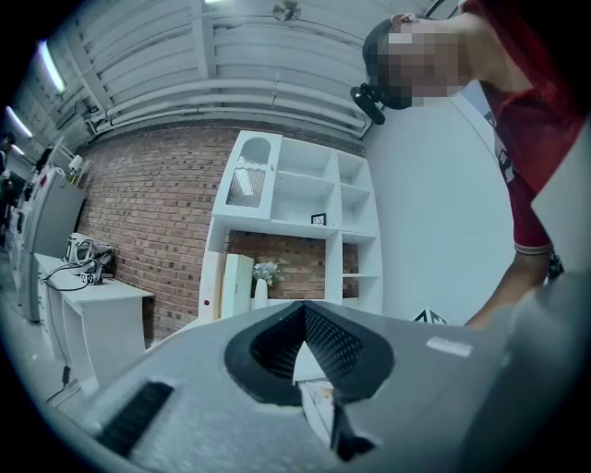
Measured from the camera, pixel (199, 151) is 40 inches away.
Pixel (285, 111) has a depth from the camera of 45 inches.
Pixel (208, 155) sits 41 inches from the camera.
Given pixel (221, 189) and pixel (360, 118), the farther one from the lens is pixel (360, 118).
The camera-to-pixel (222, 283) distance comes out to 23 inches.
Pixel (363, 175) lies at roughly 40 inches from the camera.
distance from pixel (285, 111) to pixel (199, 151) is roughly 37 inches
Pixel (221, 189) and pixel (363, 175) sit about 41 inches from each other.
